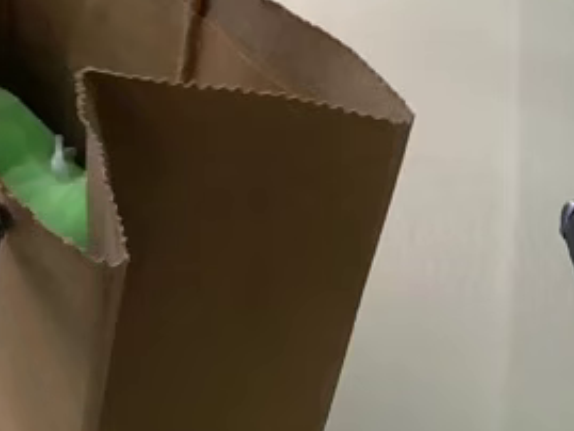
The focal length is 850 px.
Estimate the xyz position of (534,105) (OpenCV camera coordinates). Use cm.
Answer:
(13.4, -6.0, 46.5)

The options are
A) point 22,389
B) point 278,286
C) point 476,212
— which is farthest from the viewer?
point 476,212

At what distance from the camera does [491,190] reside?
0.39 meters

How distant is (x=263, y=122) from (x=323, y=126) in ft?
0.03

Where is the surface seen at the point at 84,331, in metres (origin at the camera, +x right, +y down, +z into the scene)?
(-0.024, 0.014, 0.099)

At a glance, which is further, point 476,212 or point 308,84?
point 476,212

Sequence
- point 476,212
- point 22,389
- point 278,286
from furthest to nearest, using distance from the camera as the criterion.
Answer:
point 476,212 > point 278,286 > point 22,389

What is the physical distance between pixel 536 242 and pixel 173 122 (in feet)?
0.91

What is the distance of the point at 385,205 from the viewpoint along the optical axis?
5.34 inches

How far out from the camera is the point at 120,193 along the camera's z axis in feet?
0.37

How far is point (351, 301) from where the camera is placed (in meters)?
0.15

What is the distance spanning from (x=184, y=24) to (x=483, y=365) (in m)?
0.18

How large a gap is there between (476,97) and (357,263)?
0.34 metres

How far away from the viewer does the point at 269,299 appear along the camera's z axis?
0.466 feet

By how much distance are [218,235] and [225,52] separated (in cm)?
4.4

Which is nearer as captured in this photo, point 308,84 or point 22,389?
point 22,389

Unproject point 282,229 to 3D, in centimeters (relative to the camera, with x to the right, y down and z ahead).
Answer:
(-0.1, 0.2, 13.4)

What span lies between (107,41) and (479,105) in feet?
1.01

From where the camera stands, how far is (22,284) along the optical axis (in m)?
0.10

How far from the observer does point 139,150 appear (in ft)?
0.36

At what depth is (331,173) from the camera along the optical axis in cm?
12.9

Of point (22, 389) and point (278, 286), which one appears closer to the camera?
point (22, 389)

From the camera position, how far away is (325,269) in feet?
0.46
